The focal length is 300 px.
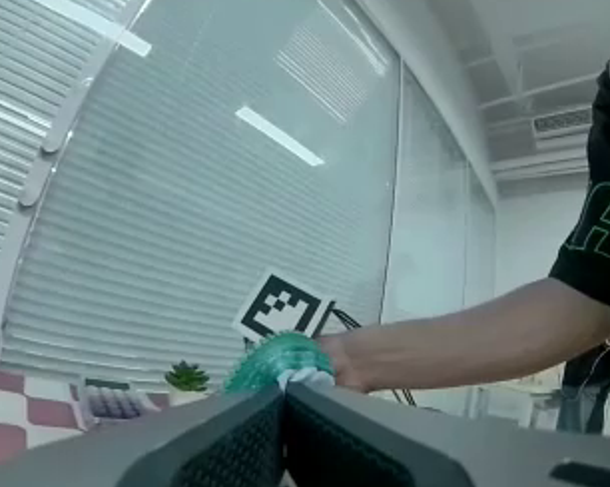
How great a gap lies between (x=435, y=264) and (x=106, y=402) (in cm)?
152.8

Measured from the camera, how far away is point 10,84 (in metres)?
0.34

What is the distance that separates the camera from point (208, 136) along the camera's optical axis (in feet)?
2.09

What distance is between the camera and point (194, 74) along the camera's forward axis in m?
0.61

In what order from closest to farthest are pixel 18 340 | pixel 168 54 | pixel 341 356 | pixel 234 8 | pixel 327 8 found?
pixel 341 356 → pixel 18 340 → pixel 168 54 → pixel 234 8 → pixel 327 8

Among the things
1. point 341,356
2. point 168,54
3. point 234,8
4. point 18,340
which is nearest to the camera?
point 341,356

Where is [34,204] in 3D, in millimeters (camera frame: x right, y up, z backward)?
(-430, 59, -371)

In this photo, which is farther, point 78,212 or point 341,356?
point 78,212

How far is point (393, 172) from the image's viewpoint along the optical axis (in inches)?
48.47

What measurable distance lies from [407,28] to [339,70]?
2.946 ft

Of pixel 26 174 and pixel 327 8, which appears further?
pixel 327 8

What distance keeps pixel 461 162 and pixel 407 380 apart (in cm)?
220.0

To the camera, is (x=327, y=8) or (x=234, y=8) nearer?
(x=234, y=8)

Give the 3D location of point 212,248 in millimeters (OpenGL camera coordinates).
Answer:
(-204, -12, -642)

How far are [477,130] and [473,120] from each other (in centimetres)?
11.8

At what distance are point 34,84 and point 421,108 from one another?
5.530 ft

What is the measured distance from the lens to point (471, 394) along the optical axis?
6.861 feet

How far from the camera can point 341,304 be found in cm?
96.1

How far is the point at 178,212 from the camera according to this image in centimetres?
58.6

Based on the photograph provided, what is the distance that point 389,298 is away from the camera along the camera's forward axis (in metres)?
1.15

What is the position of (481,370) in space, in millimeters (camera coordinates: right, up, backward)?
(154, -110, -236)

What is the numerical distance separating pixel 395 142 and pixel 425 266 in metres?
0.60

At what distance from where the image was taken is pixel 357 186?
104.1cm
